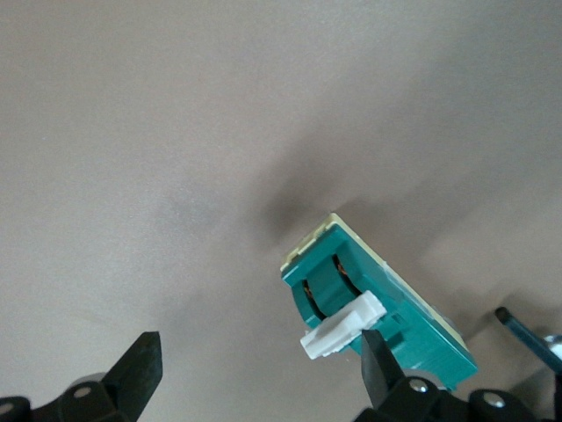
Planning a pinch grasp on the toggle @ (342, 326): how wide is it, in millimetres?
15 mm
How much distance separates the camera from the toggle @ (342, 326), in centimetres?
15.8 cm
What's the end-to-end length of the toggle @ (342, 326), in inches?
1.7 in
